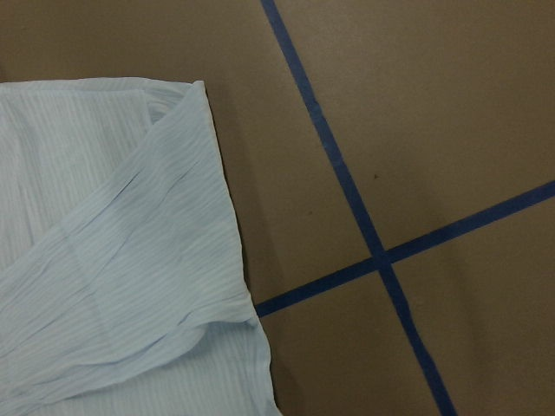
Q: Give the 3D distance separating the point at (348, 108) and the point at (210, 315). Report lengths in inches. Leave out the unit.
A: 7.2
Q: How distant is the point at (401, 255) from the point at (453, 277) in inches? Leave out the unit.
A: 1.5
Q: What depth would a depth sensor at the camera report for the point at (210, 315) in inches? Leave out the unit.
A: 10.9
